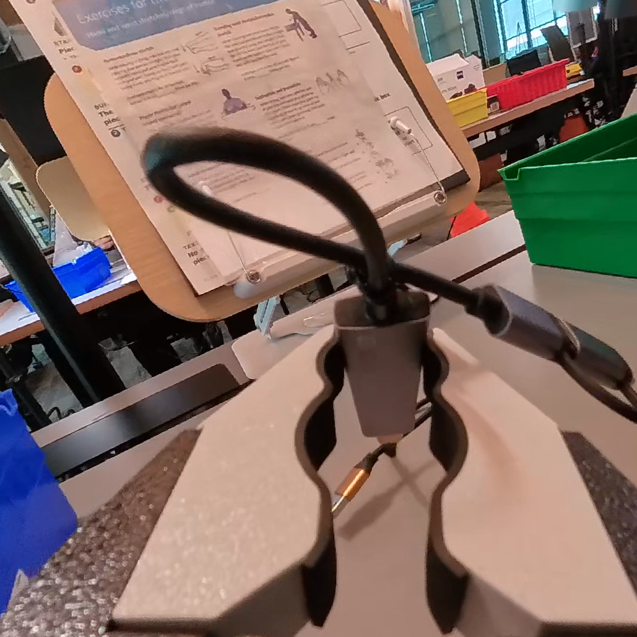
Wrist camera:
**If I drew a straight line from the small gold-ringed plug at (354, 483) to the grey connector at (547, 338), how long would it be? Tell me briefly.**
Best guess: 18.5 cm.

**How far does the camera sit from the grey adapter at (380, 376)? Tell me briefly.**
Around 13.1 cm.

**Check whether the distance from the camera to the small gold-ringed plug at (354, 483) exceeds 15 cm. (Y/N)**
Y

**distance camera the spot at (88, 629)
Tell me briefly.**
Close to 6.2 cm.

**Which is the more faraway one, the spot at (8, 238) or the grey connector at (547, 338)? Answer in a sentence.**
My answer is the spot at (8, 238).

